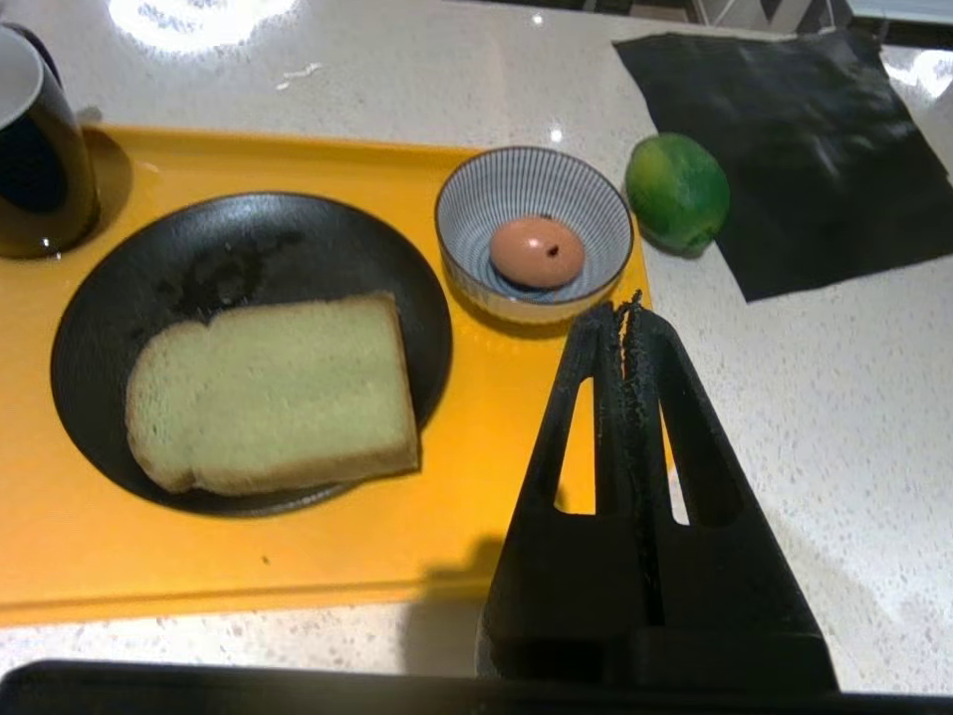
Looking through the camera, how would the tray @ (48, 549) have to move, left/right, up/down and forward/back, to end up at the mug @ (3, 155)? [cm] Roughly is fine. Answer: Left: 3 centimetres, up: 19 centimetres and forward: 1 centimetre
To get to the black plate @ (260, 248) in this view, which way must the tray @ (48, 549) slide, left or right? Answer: Right
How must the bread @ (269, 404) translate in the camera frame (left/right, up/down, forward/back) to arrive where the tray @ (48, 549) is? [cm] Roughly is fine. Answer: Left: 10 centimetres, down: 7 centimetres and back: 2 centimetres
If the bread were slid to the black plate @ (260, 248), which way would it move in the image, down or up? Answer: Up
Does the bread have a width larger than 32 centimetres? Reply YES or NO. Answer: NO
